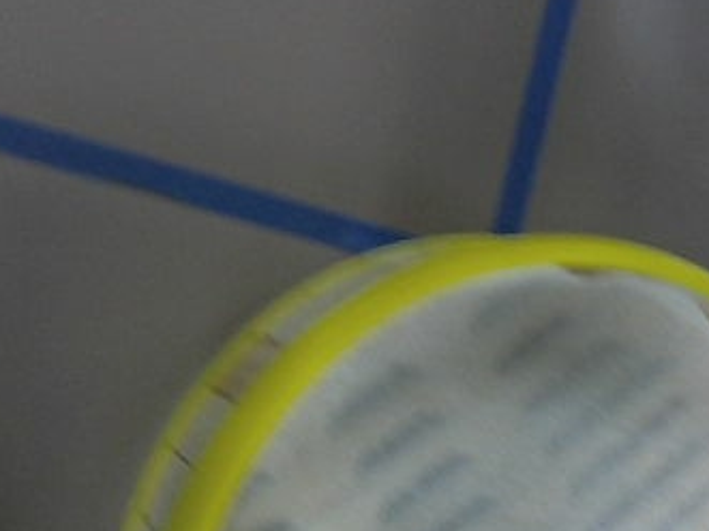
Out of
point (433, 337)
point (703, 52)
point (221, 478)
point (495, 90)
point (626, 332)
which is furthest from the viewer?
point (703, 52)

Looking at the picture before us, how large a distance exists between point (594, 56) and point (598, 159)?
0.034 metres

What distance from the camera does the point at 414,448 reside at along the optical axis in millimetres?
270

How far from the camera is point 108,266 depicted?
27.1cm

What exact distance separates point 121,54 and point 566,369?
0.498 feet

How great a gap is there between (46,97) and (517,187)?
0.140 metres

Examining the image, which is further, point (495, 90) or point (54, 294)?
point (495, 90)

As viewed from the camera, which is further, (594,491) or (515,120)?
(515,120)

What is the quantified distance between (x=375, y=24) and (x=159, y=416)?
13.0 cm

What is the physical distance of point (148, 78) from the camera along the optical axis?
27.6 cm

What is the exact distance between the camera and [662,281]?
0.899 feet

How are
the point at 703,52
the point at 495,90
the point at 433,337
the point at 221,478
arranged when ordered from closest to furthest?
1. the point at 221,478
2. the point at 433,337
3. the point at 495,90
4. the point at 703,52

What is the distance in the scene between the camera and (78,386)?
10.55 inches

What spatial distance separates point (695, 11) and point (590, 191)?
0.076 meters

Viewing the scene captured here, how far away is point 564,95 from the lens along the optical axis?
31.7cm

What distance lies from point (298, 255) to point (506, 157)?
0.244 ft

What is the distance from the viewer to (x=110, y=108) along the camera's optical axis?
0.895 feet

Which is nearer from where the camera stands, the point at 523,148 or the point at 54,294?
the point at 54,294

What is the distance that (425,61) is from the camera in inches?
11.89

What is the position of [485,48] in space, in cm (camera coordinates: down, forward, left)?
(-6.8, 30.8, -4.1)

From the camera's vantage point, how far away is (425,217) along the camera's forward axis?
300mm

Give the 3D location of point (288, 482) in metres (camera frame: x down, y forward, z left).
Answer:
(0.056, 0.254, 0.017)

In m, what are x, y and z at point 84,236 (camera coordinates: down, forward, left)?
(-0.008, 0.270, 0.072)
